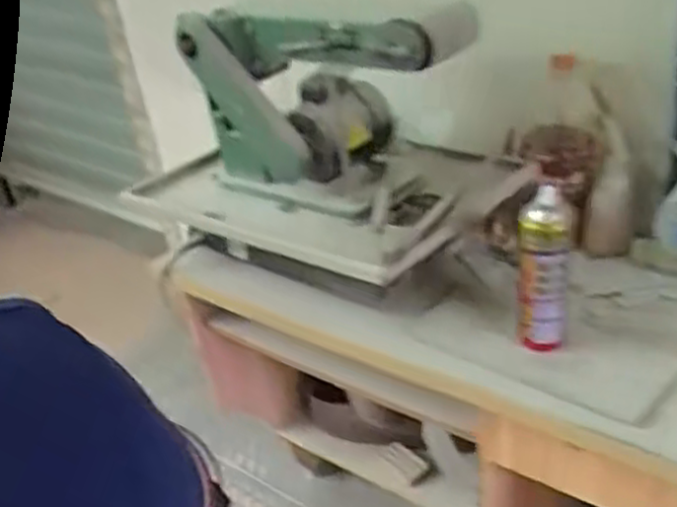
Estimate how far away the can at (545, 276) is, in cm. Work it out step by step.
Opposite edges: (544, 180), (544, 351)
Actual size ~ 21.9 cm
Size in the image = 351 - 180 = 171 px
Focal length ~ 770 px
Distance = focal length * actual size / size in the image = 770 * 21.9 / 171 = 98.6 cm
